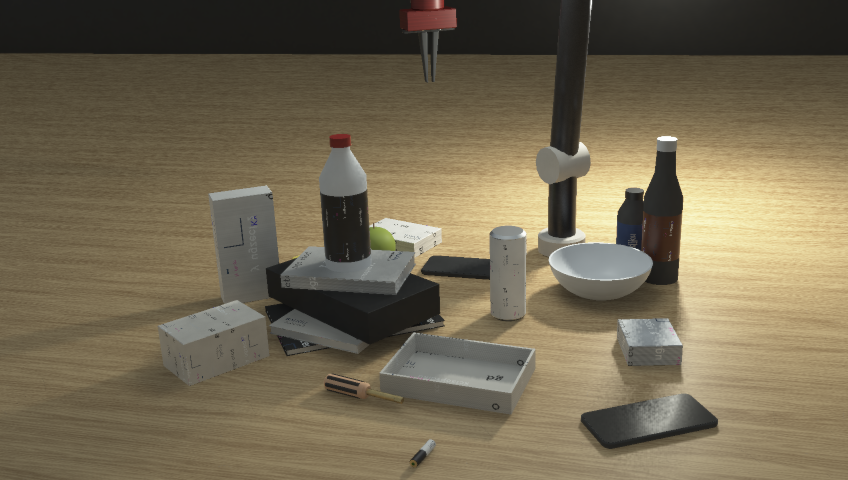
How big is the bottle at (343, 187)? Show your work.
Physical size ~ 19.7 cm
Edge pixels: (340, 134), (348, 271)
Size in the image = sqrt((348 - 340)**2 + (271 - 134)**2) = 137 px
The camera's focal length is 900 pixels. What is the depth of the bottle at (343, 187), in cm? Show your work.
Distance from the camera = focal length * physical size / size in the image = 900 * 19.7 / 137 = 129.4 cm
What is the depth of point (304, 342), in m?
1.268
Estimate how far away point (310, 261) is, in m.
1.339
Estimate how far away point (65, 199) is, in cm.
198.9
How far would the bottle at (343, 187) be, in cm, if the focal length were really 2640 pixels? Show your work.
Distance from the camera = focal length * physical size / size in the image = 2640 * 19.7 / 137 = 379.6 cm
